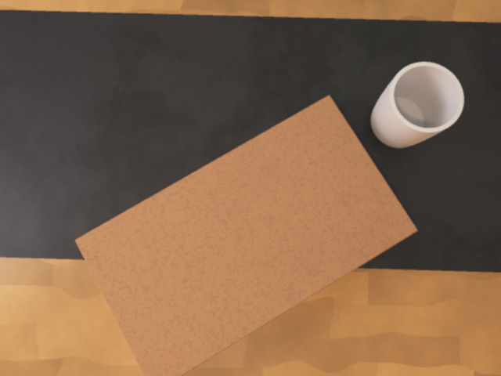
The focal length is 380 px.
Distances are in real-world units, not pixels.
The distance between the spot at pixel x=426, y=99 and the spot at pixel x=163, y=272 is 0.269 m.
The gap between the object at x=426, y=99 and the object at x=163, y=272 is 0.024 m.
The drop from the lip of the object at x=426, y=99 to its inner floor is 0.056 m.
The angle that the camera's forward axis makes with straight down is 9 degrees.
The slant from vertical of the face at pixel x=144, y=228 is 90 degrees.
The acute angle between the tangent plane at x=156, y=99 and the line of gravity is 90 degrees.
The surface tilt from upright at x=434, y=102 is 4 degrees.
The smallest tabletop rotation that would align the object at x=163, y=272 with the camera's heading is 61 degrees.
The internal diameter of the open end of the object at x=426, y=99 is 0.051 m.
